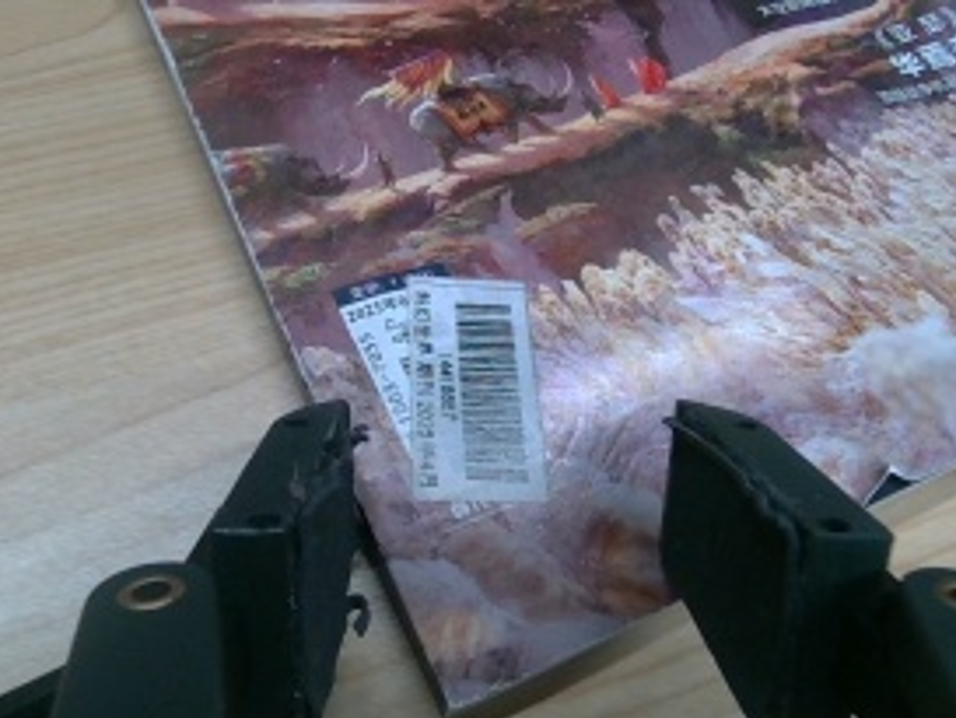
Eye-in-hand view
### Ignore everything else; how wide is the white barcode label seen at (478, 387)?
1.7 centimeters wide.

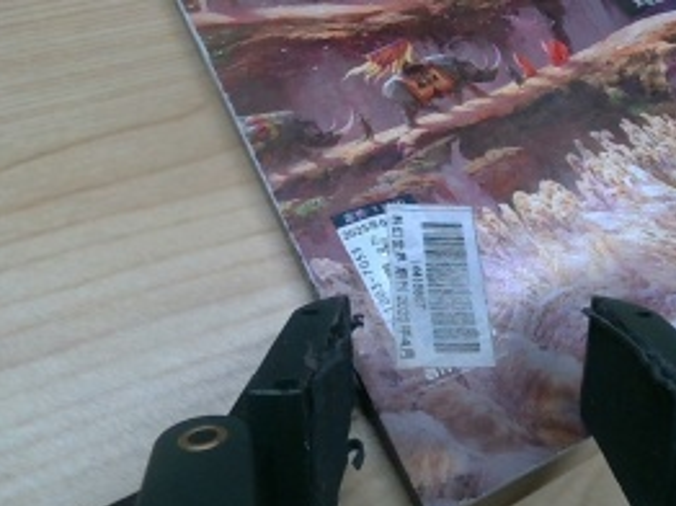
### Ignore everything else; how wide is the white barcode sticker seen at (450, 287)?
1.8 centimeters wide.

